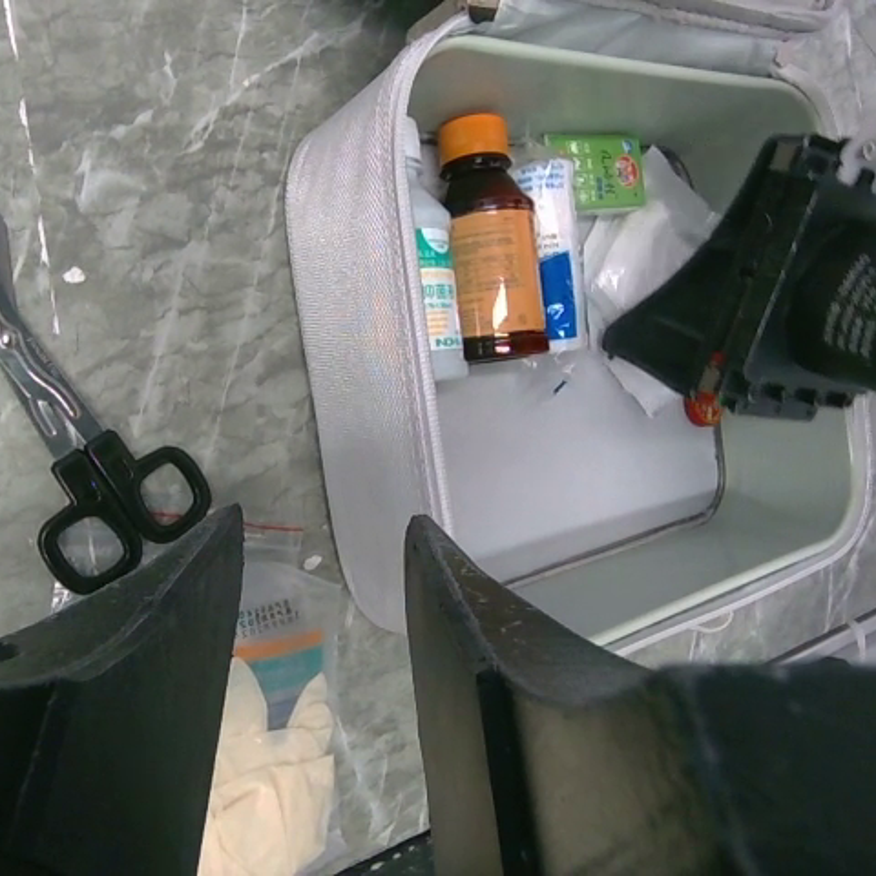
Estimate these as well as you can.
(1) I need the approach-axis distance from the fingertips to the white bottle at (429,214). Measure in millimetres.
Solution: Roughly 149 mm.
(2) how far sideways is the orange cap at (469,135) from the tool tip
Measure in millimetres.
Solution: It's 51 mm right.
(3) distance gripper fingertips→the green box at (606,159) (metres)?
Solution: 0.275 m.
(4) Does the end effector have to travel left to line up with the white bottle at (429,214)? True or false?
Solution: false
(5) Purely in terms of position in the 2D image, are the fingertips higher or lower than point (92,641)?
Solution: The fingertips are higher in the 2D image.
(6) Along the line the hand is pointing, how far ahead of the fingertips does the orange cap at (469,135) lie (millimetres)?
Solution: 196 mm in the pointing direction.
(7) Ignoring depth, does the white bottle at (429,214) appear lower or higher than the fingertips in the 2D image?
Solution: In the 2D image, the white bottle at (429,214) appears higher than the fingertips.
